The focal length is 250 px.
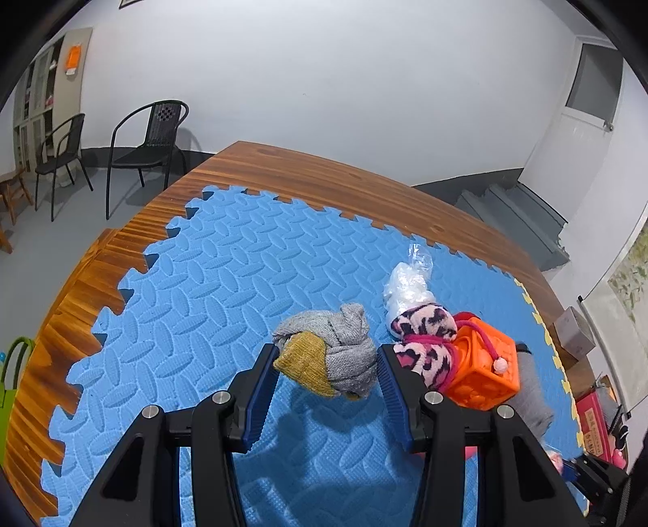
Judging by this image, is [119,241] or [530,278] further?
[530,278]

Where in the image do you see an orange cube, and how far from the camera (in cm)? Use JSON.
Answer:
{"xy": [484, 365], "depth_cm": 14.2}

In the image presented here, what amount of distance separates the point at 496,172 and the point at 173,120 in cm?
248.6

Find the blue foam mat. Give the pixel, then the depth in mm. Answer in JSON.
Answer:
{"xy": [211, 292], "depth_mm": 190}

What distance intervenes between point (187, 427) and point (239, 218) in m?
0.25

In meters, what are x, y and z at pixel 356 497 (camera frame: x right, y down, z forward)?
(0.017, 0.128, 0.110)

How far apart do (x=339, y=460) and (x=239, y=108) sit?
1.95m

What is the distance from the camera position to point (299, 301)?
0.688 feet

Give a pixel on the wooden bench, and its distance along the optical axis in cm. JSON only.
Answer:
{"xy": [324, 174], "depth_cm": 48.9}

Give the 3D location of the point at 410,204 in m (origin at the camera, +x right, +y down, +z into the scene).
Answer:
(0.184, -0.179, 0.515)

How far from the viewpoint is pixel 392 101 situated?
1.32 meters

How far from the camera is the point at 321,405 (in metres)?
0.15

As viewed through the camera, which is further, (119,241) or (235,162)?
(235,162)

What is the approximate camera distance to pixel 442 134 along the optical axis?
1446mm

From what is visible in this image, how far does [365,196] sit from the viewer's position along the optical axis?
46.8 centimetres

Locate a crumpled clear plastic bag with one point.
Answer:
(407, 284)

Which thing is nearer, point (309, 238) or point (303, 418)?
point (303, 418)

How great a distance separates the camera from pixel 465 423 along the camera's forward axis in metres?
0.06

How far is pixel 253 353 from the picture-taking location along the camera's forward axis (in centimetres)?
16.4

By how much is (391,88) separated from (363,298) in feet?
5.66

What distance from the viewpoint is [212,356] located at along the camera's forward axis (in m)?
0.15
